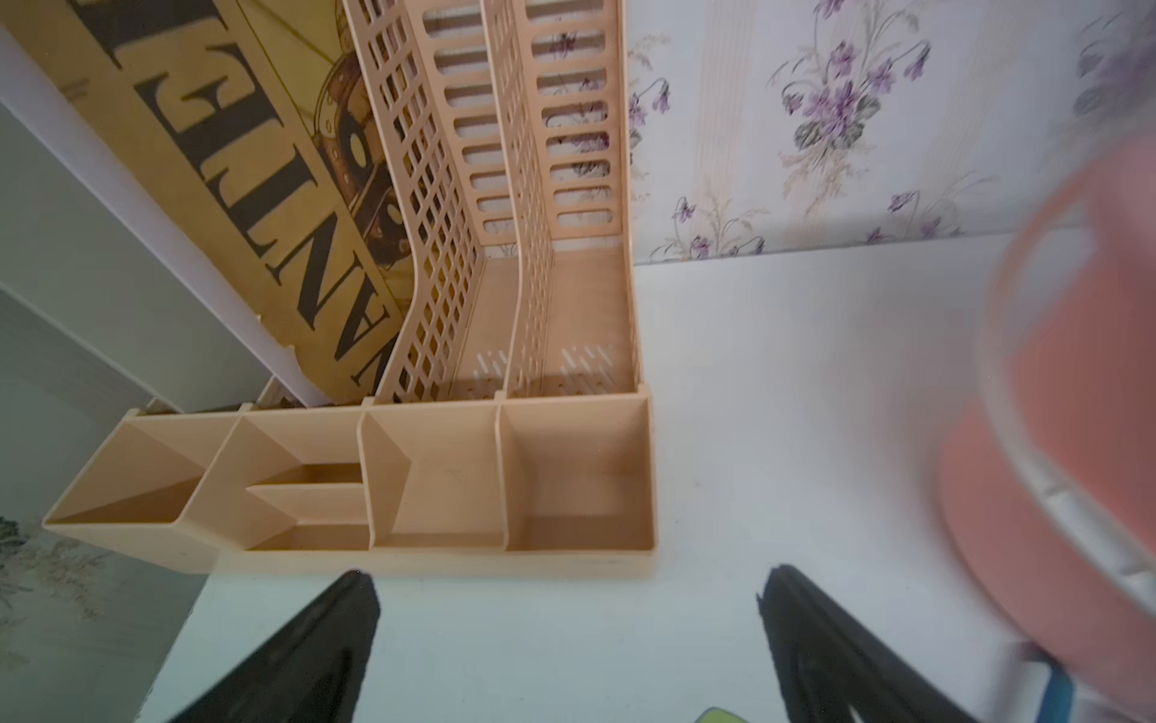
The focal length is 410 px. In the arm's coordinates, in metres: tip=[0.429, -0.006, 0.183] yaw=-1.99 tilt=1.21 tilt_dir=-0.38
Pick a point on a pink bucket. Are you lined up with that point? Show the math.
Pink bucket: at (1049, 450)
Where the gripper would land if it went straight down: (604, 680)
Offset right in the picture ≈ 0.186 m
Offset up in the picture ≈ 0.055 m
Picture right, in the arm's axes = (cos(yaw), sin(yaw)) = (cos(-1.99), sin(-1.99)) = (-0.407, -0.913)
Picture up, in the arm's axes = (-sin(yaw), cos(yaw)) = (0.913, -0.407)
Move = offset right · picture right + offset up · picture up = 0.186 · (-0.407, -0.913) + 0.055 · (0.913, -0.407) = (-0.025, -0.192) m
Target = tip + move = (0.429, -0.006) + (-0.025, -0.192) = (0.404, -0.198) m
Length of the move = √((-0.025)² + (-0.192)²) = 0.194 m
Lined up (within 0.02 m)? 0.194 ≥ 0.02, so no
